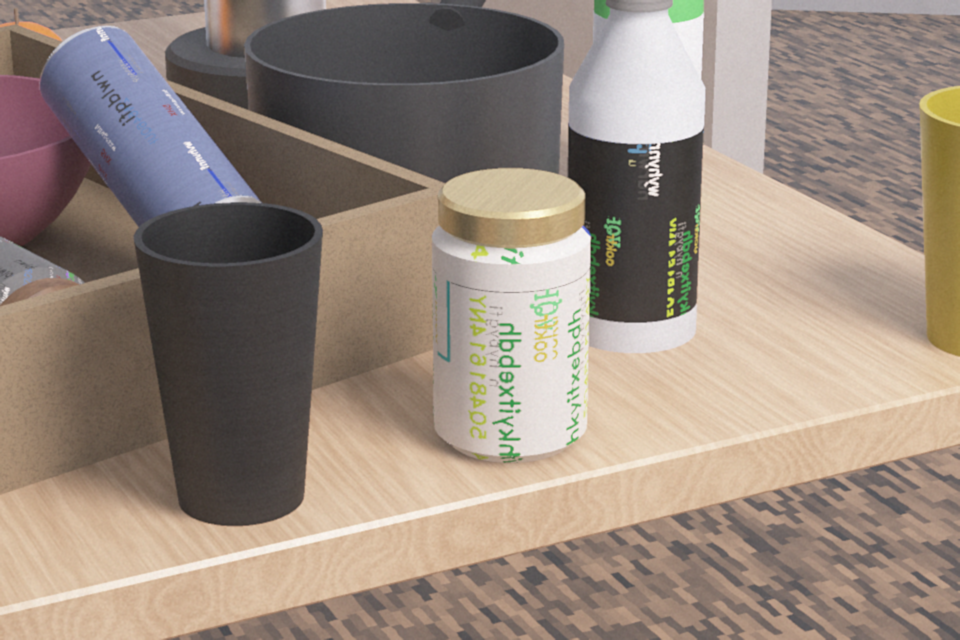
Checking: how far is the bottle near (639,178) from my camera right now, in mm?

959 mm.

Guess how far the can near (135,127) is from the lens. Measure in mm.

1013 mm.

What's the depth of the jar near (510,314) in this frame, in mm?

853 mm.

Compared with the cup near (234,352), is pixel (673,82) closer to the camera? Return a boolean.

False

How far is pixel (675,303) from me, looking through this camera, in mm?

989 mm.

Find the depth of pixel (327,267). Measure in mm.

938 mm.

